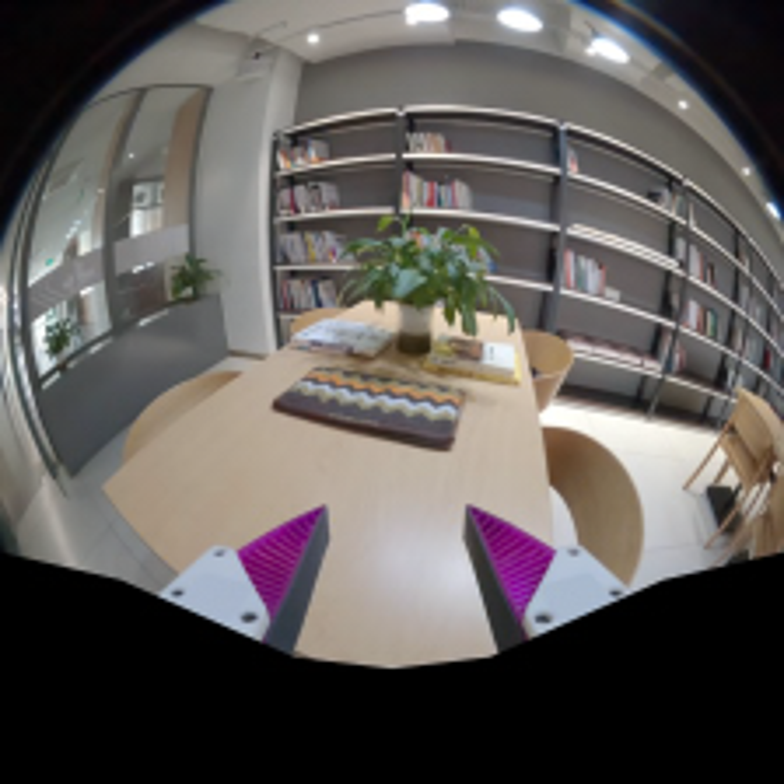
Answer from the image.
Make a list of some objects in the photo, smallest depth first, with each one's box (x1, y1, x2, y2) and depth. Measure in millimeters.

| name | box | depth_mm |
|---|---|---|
| wooden chair | [542, 427, 644, 584] | 437 |
| wooden chair | [122, 371, 238, 462] | 642 |
| book | [424, 336, 522, 385] | 702 |
| book | [290, 318, 396, 357] | 846 |
| wooden chair | [522, 329, 574, 413] | 1100 |
| wooden chair | [290, 308, 346, 336] | 1221 |
| green potted plant | [172, 256, 217, 301] | 2117 |

